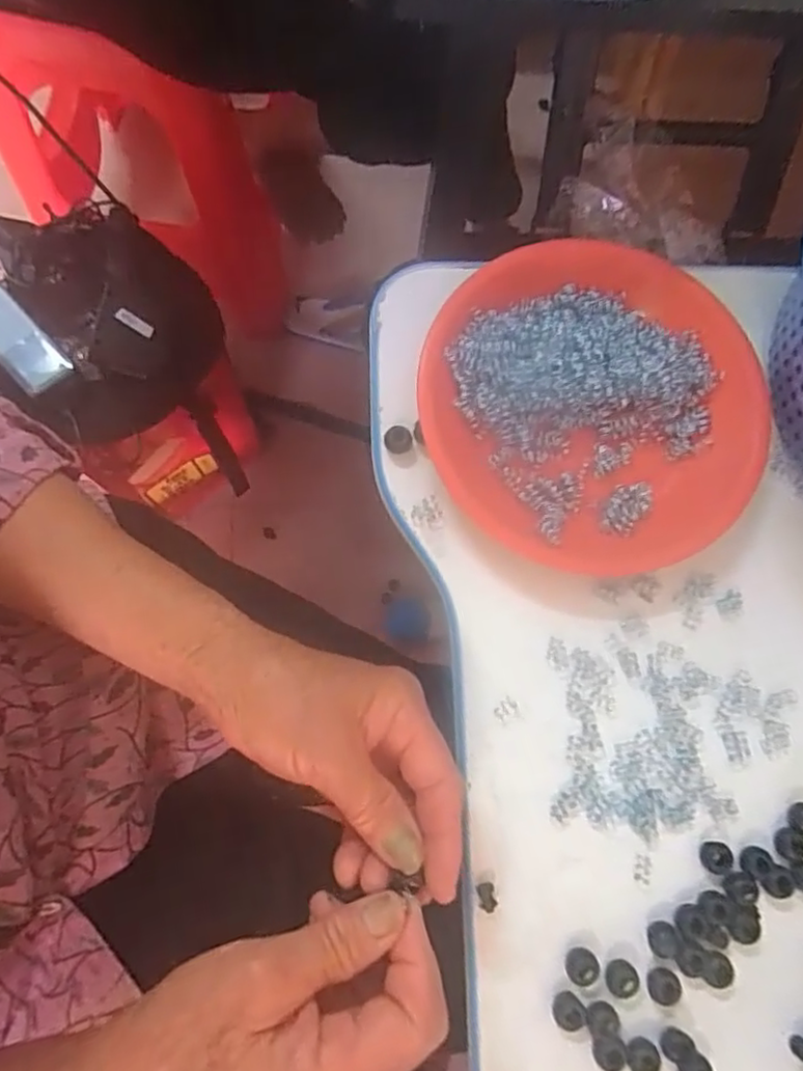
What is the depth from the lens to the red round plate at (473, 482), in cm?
38.1
